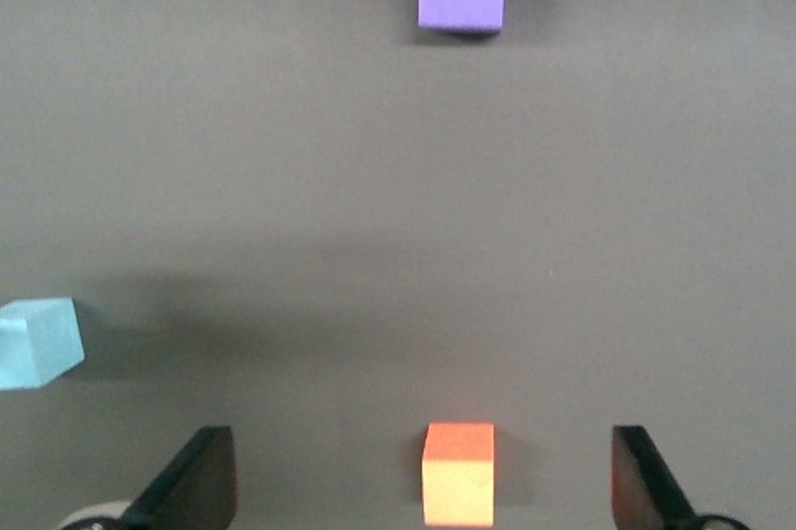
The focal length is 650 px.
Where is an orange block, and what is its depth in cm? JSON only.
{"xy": [457, 452], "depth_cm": 56.0}
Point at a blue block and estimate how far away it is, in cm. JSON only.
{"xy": [25, 343], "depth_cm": 54.3}
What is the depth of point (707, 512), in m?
0.60
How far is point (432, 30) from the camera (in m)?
0.53
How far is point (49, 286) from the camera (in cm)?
60.0
